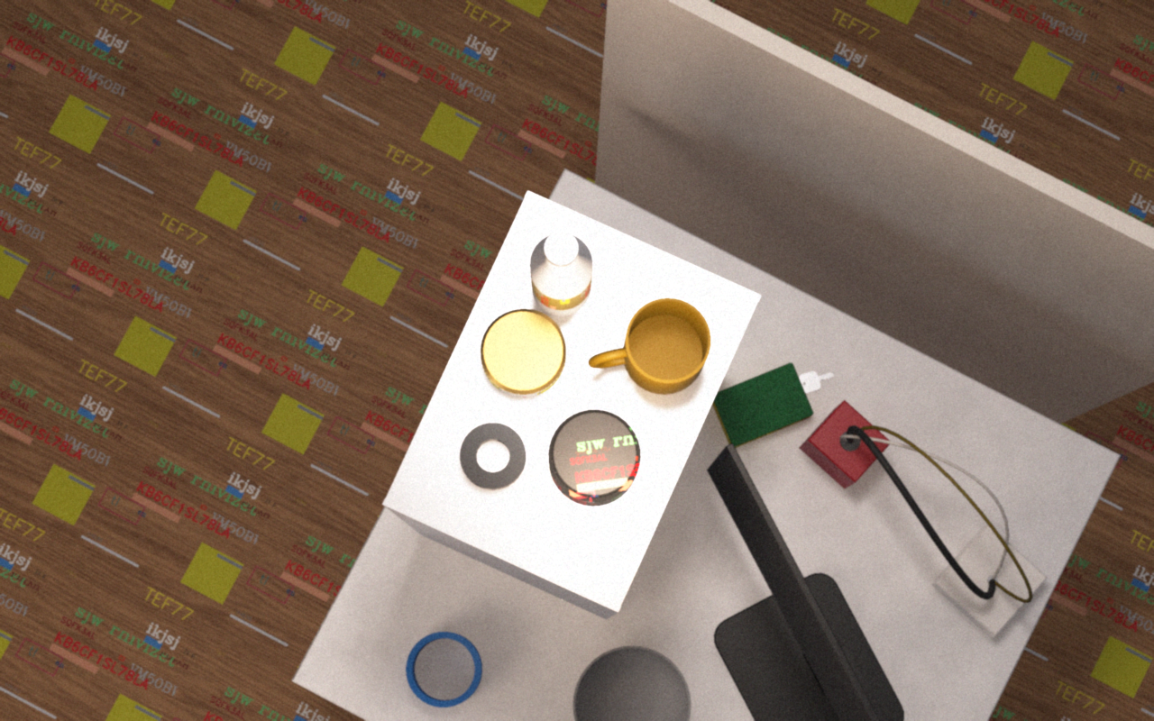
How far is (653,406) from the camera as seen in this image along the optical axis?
240.6cm

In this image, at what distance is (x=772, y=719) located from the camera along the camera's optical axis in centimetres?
300.5

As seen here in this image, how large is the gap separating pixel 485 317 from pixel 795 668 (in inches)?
32.13

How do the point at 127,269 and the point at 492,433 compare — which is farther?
the point at 127,269

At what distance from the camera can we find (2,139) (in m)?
3.943

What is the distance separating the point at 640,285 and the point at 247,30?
172.2 cm

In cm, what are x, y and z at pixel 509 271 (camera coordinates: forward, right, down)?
(242.1, -6.7, -8.8)

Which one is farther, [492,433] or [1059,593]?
[1059,593]

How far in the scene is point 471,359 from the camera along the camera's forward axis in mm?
2410

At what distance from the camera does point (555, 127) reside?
3951 mm

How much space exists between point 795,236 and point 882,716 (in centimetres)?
73.8

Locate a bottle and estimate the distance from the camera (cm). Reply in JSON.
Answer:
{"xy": [561, 273], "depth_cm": 223.6}

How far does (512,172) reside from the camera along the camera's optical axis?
394.2 cm

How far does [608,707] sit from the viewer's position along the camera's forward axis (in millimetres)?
3012

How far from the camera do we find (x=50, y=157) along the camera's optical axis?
155.14 inches

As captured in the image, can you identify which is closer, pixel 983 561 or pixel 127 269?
pixel 983 561

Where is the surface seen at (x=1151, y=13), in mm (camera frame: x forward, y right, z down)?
(3979, 938, -567)

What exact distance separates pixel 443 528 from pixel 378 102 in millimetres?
1680

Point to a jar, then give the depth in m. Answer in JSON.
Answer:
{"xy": [594, 457], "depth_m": 2.295}
